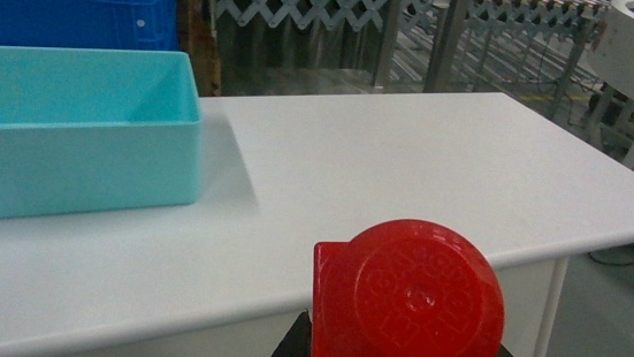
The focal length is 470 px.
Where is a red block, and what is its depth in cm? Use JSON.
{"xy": [407, 333], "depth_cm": 6.8}
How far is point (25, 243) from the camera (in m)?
0.433
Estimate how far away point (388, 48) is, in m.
1.609
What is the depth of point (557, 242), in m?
0.572
